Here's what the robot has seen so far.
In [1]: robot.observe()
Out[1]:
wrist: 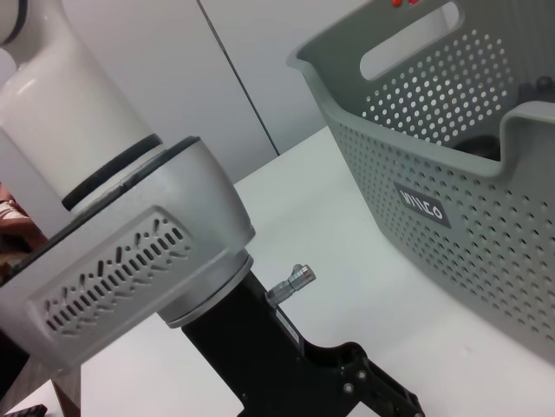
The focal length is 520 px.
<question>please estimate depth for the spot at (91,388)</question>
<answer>About 53.7 centimetres.</answer>
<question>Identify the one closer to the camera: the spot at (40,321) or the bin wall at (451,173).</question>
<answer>The spot at (40,321).</answer>
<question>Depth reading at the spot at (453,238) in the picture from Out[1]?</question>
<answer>About 33.2 centimetres.</answer>
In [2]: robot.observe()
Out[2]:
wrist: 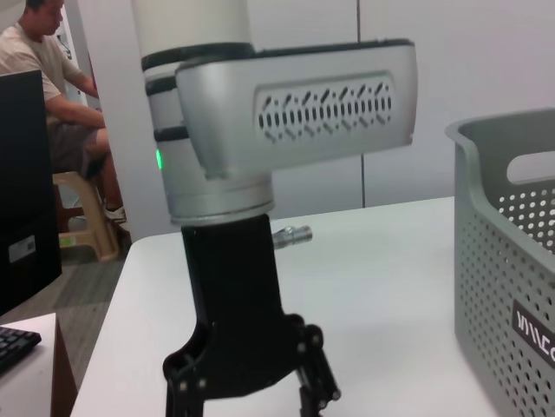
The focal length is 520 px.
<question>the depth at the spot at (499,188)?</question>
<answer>About 46.7 centimetres.</answer>
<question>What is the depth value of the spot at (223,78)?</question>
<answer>About 22.9 centimetres.</answer>
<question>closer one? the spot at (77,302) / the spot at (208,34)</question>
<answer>The spot at (208,34).</answer>
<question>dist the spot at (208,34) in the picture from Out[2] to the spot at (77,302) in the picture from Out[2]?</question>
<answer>About 204.7 centimetres.</answer>
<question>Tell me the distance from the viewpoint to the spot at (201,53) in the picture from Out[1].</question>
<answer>About 77.2 centimetres.</answer>
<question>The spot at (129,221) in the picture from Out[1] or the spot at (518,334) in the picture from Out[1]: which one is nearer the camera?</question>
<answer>The spot at (129,221) in the picture from Out[1].</answer>
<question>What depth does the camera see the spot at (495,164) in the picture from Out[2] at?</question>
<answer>About 45.7 centimetres.</answer>
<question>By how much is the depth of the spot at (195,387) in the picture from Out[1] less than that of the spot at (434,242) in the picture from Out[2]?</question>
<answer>19.5 centimetres.</answer>
